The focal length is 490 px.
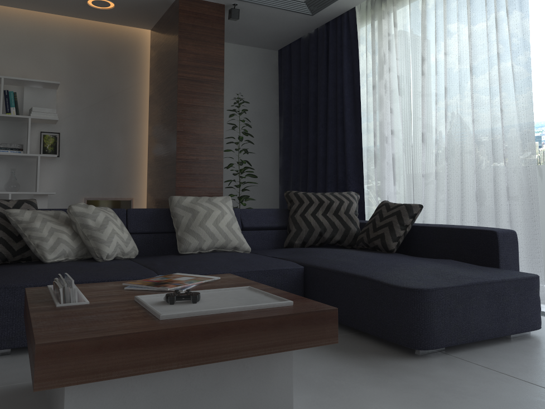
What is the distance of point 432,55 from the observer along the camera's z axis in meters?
3.96

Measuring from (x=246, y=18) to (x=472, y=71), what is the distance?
7.98ft

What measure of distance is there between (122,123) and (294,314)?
440 cm

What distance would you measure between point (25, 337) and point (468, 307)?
1918mm

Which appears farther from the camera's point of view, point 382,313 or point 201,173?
point 201,173

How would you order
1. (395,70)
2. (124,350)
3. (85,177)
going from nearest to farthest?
1. (124,350)
2. (395,70)
3. (85,177)

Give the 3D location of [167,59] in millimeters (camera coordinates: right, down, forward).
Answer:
(-1030, -1414, 4701)

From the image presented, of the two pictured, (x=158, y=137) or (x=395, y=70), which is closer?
(x=395, y=70)

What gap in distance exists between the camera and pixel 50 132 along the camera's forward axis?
4.94 meters

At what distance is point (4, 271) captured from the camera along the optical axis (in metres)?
2.38

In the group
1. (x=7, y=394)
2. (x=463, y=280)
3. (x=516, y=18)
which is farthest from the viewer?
(x=516, y=18)

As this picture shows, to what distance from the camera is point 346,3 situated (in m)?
4.56

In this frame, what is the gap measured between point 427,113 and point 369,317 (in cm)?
219

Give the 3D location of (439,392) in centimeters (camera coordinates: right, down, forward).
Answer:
(57, 64, 176)

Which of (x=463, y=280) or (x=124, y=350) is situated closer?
(x=124, y=350)

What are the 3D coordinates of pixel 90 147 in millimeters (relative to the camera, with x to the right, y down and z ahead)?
(-1915, -605, 5145)

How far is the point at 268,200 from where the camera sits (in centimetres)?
600

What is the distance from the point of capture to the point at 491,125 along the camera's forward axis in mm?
3453

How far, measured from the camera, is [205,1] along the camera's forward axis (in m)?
4.50

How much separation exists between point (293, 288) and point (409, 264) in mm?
640

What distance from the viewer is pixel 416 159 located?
4126mm

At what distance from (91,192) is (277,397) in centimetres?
419

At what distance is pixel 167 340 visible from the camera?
4.06 ft
